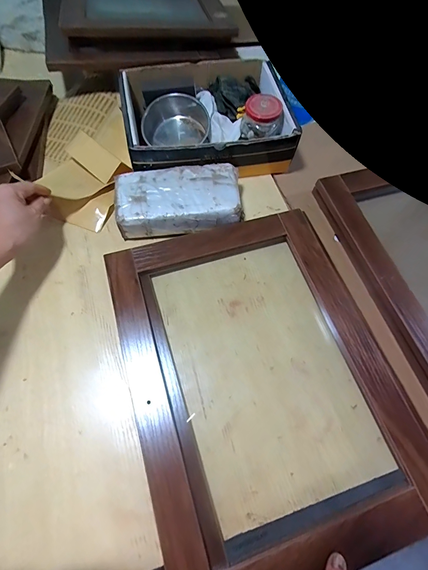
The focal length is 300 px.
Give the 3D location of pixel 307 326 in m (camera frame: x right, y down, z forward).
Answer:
(0.147, 0.065, 0.473)

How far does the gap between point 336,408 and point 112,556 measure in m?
0.33

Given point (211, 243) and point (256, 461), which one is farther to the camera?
point (211, 243)

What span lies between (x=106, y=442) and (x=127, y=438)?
2.7 cm

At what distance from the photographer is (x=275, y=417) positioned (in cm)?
41.4

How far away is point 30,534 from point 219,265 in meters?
0.43

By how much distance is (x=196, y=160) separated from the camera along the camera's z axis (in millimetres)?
525

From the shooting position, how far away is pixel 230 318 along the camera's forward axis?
472 millimetres

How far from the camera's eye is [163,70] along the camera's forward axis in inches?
22.74

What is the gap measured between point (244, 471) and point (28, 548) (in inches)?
10.52

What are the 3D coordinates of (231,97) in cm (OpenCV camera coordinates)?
(3.5, -38.2, 60.9)

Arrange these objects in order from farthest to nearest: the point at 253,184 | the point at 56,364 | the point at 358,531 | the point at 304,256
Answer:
the point at 253,184 > the point at 304,256 > the point at 56,364 > the point at 358,531

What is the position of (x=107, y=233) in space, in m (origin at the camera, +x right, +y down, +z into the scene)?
(-0.188, -0.091, 0.530)

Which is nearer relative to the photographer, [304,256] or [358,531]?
[358,531]

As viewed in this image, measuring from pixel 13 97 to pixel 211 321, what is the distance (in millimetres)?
555

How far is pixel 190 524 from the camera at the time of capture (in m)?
0.34

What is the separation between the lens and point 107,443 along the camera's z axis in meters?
0.40

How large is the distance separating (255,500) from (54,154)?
0.69 metres

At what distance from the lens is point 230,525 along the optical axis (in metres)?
0.36

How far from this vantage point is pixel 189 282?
49.8 centimetres

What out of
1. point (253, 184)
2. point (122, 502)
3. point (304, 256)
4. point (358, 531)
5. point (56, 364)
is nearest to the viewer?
point (358, 531)

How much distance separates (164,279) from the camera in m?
0.49

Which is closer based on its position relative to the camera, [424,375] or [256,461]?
[256,461]
